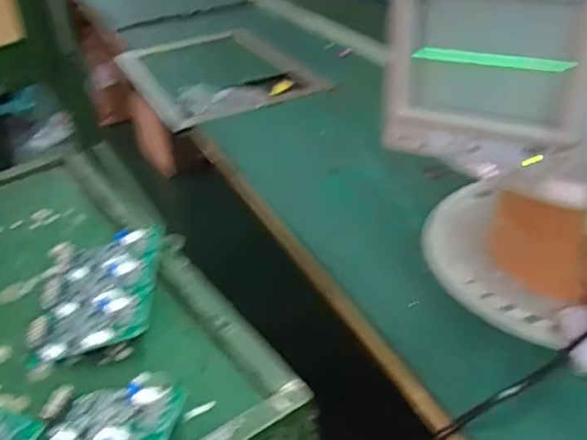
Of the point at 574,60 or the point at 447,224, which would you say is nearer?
the point at 574,60

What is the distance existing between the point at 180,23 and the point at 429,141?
1.088 m

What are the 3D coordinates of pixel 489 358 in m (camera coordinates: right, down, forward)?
(0.167, 0.118, 0.524)

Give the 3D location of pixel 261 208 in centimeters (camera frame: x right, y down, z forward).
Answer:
(-4.0, -1.4, 75.0)

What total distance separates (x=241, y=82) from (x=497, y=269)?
62.3 cm

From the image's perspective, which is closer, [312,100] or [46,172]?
[46,172]

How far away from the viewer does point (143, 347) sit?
495mm

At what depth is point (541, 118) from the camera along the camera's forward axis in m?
0.431

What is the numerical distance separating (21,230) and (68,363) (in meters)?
0.232

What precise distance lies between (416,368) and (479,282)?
0.133 m

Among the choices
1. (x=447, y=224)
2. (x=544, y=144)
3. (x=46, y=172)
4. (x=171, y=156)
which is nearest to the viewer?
(x=544, y=144)

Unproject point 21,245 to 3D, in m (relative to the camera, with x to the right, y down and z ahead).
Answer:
(-0.292, 0.027, 0.629)

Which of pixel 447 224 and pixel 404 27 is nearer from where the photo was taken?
pixel 404 27

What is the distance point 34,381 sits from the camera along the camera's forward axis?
476 millimetres

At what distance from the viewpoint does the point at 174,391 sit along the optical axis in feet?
1.390

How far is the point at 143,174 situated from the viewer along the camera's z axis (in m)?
2.359

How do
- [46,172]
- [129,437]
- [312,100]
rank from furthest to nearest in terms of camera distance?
[312,100] → [46,172] → [129,437]

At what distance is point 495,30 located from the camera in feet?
1.371

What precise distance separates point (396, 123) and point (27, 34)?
1.535ft

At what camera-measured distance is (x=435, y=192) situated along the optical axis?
0.763 metres

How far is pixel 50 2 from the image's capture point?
2.231 ft

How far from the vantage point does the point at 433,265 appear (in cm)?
64.2

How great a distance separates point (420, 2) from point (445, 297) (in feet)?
0.962
